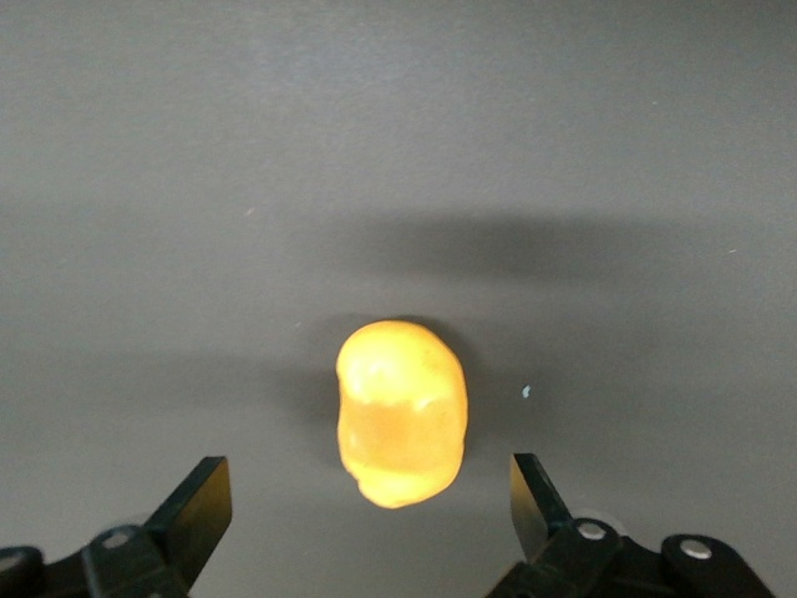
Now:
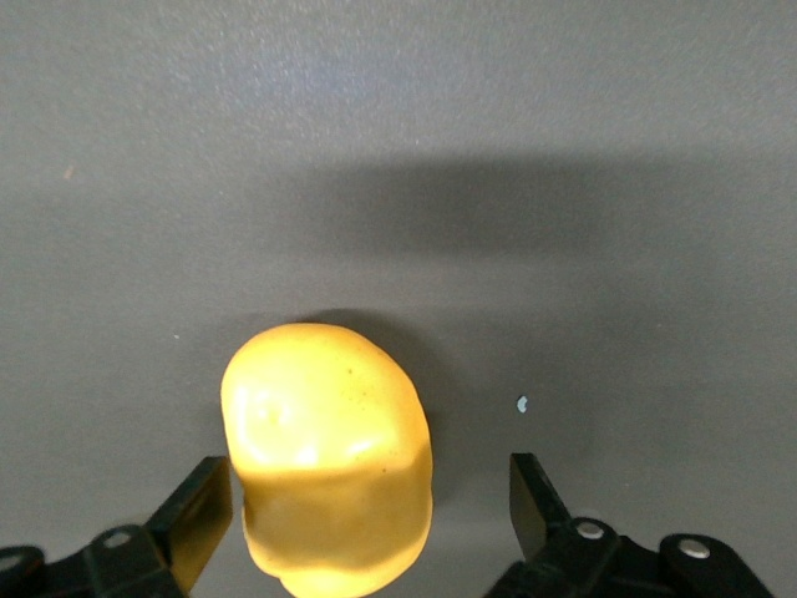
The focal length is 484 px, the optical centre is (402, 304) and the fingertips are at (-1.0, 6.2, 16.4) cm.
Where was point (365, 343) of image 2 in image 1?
[434, 336]
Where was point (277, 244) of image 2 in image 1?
[375, 269]
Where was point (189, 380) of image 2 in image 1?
[304, 355]
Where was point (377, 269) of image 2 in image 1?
[440, 290]
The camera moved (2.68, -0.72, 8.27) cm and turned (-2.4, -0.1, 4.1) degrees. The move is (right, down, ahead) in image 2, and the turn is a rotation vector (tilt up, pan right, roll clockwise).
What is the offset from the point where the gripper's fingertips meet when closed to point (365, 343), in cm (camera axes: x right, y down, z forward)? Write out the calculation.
Match in image 1: (434, 336)
Lens distortion: small
Without the rotation = (434, 336) rotated by (2.4, 0.1, -4.1) degrees = (436, 313)
Shift in x = 436 - 365 = 71 px
Pixels from centre = 436 - 402 = 34 px
Depth = (focal length × move right - pixels from centre × move ahead) / shift = (484 × 2.68 - 34 × 8.27) / 71 = (1297.12 - 281.18) / 71 = 1015.94 / 71 = 14.3 cm
Right of the camera = (x - centre x) × depth / focal length = (365 - 402) × 14.3 / 484 = -1.1 cm
Down from the camera = (y - centre y) × depth / focal length = (343 - 304) × 14.3 / 484 = 1.2 cm
Offset = (right, down, depth) - fingertips = (-1.1, 1.2, 14.3) - (-1.0, 6.2, 16.4) = (-0.1, -5.0, -2.1) cm
Would the fingertips close on that exact spot? no
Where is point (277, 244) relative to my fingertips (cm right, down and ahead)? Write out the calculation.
Match in image 1: (375, 269)
Lens distortion: small
Without the rotation = (375, 269) rotated by (2.4, 0.1, -4.1) degrees = (373, 251)
Shift in x = 373 - 277 = 96 px
Pixels from centre = 373 - 402 = -29 px
Depth = (focal length × move right - pixels from centre × move ahead) / shift = (484 × 2.68 - (-29) × 8.27) / 96 = (1297.12 - (-239.83)) / 96 = 1536.95 / 96 = 16.0 cm
Right of the camera = (x - centre x) × depth / focal length = (277 - 402) × 16.0 / 484 = -4.1 cm
Down from the camera = (y - centre y) × depth / focal length = (244 - 304) × 16.0 / 484 = -2.0 cm
Offset = (right, down, depth) - fingertips = (-4.1, -2.0, 16.0) - (-1.0, 6.2, 16.4) = (-3.1, -8.2, -0.4) cm
Would the fingertips close on that exact spot? no
